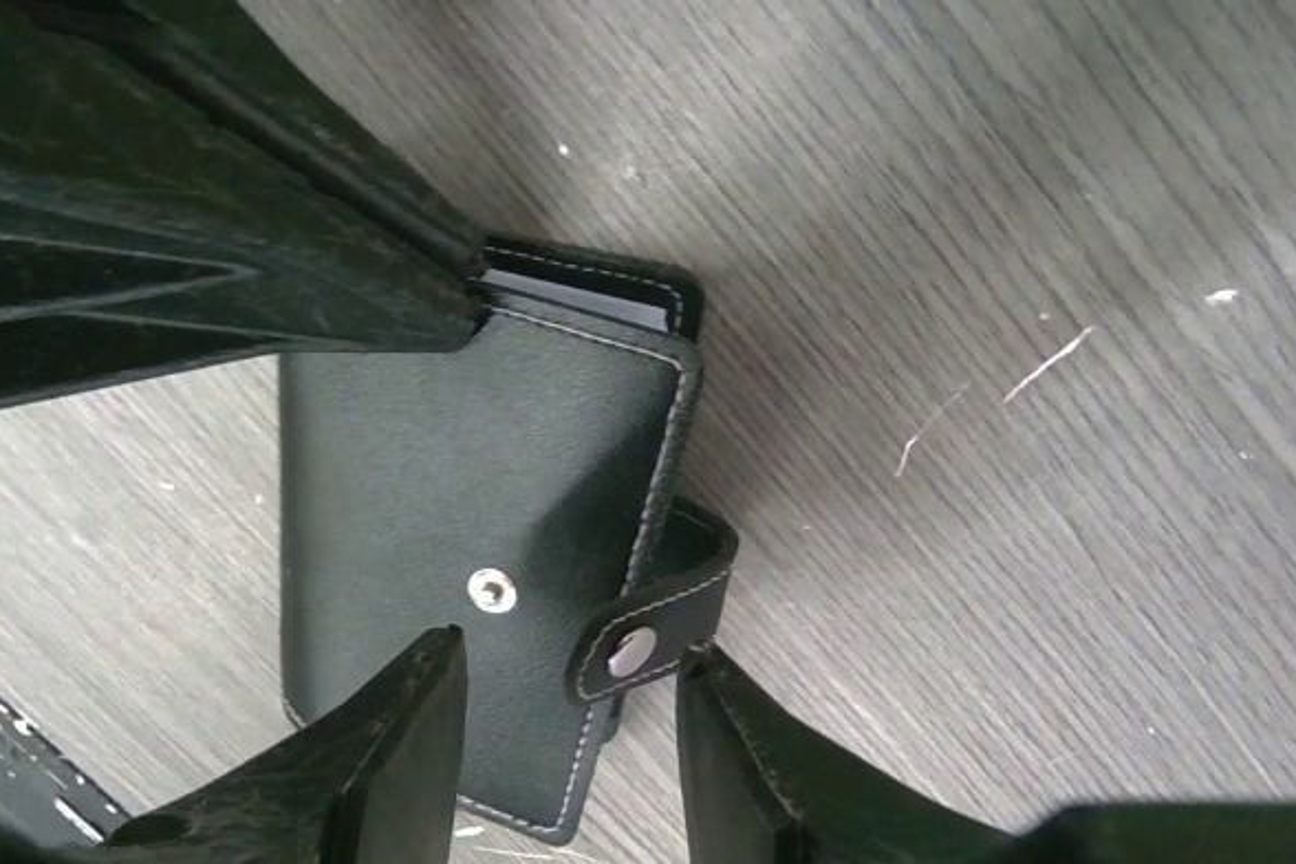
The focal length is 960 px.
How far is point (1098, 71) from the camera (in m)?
0.131
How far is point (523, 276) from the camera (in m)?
0.162
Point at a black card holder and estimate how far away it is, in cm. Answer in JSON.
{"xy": [490, 516], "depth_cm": 16.1}
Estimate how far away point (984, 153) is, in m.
0.140
